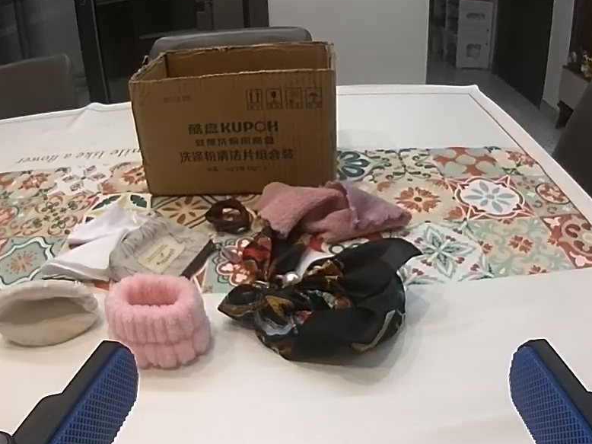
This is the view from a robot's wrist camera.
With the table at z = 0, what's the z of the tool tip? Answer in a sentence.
The fingertips are 7.3 in off the table.
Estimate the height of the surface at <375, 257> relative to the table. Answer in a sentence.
Measured up from the table, the surface at <375, 257> is at 2.1 in.
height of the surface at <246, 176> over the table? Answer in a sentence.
Relative to the table, the height of the surface at <246, 176> is 1.1 in.
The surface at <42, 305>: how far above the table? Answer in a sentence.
Measured up from the table, the surface at <42, 305> is at 1.2 in.
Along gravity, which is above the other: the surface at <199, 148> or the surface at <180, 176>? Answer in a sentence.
Of the surface at <199, 148> and the surface at <180, 176>, the surface at <199, 148> is higher.
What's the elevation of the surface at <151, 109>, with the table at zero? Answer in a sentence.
Relative to the table, the height of the surface at <151, 109> is 4.7 in.
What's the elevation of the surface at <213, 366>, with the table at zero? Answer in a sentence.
Relative to the table, the height of the surface at <213, 366> is 0.0 in.
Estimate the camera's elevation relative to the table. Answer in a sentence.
The lens's height over the table is 11.2 in.
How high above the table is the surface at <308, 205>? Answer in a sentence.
Measured up from the table, the surface at <308, 205> is at 1.4 in.
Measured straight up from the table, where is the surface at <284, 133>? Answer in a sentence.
The surface at <284, 133> is 3.2 in above the table.
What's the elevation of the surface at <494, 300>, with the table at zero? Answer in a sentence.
Measured up from the table, the surface at <494, 300> is at 0.0 in.
